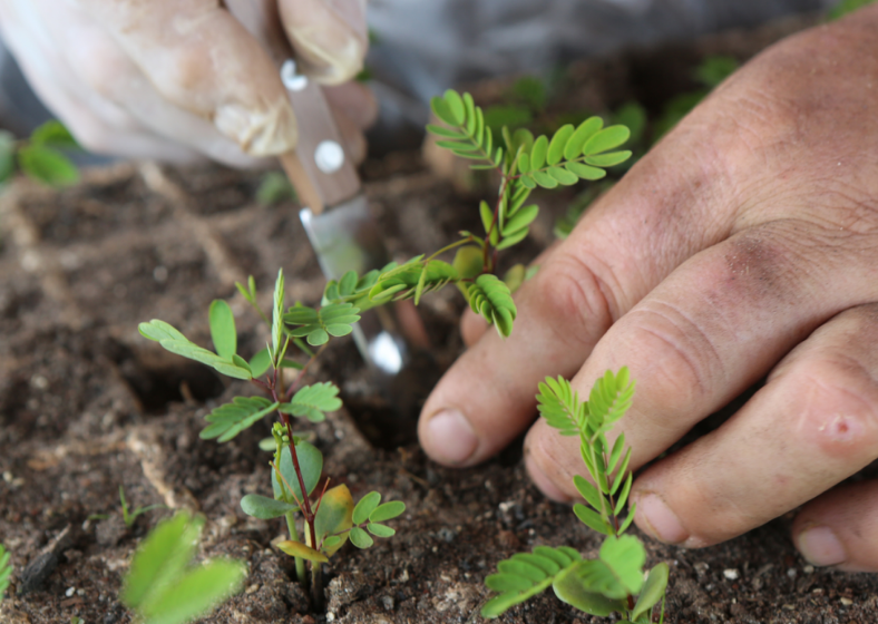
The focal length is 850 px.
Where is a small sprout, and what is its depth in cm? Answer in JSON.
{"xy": [597, 515], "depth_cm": 17.0}
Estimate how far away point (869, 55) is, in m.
0.225
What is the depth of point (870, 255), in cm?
18.9
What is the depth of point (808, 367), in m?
0.174
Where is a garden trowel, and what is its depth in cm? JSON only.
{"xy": [339, 215], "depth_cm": 23.7}
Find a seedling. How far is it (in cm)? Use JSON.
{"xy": [376, 291], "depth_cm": 17.8}
